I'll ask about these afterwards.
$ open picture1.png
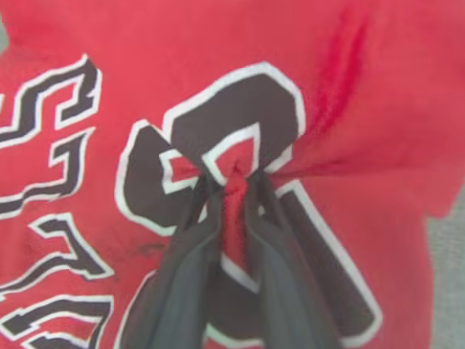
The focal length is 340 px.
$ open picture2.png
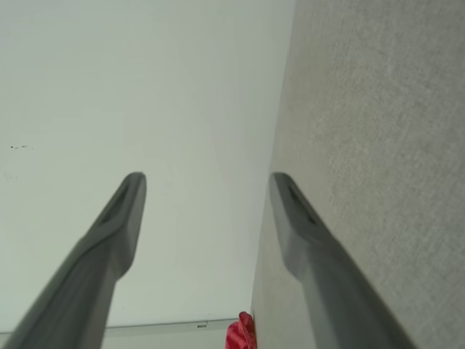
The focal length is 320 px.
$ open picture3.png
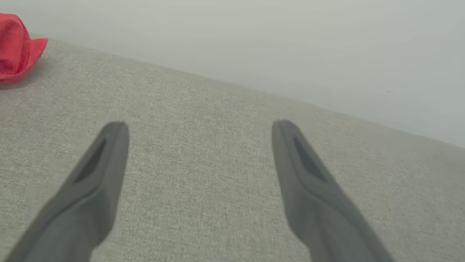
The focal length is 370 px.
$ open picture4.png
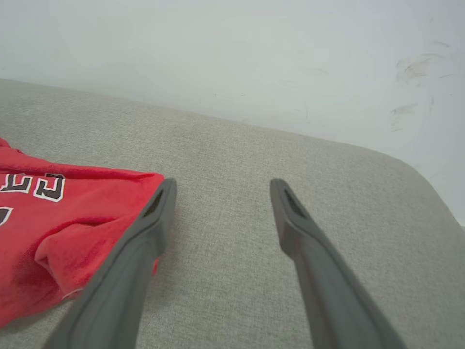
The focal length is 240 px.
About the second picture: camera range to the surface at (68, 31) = 53 cm.
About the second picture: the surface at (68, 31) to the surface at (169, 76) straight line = 20 cm.
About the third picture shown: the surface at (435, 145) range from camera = 50 cm.
